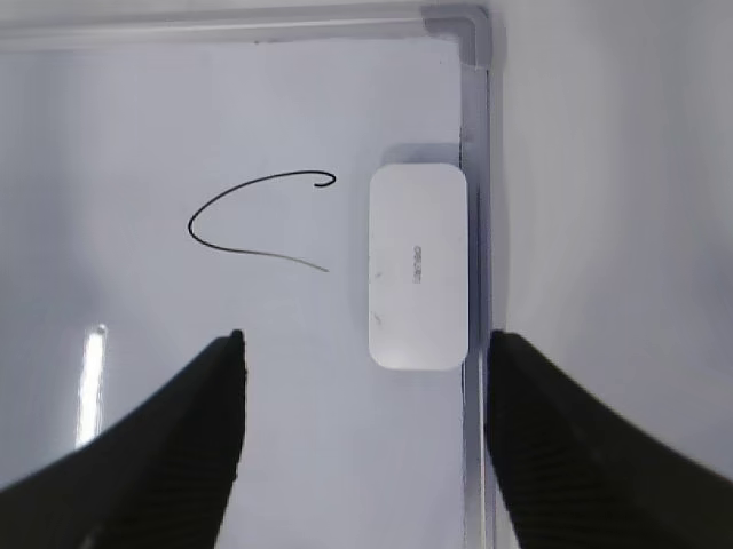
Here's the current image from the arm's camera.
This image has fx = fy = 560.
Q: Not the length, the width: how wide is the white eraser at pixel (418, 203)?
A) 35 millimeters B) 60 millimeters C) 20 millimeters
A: B
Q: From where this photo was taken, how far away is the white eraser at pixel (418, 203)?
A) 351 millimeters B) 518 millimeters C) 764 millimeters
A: A
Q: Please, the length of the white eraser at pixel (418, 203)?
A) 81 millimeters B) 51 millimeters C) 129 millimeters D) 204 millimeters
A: C
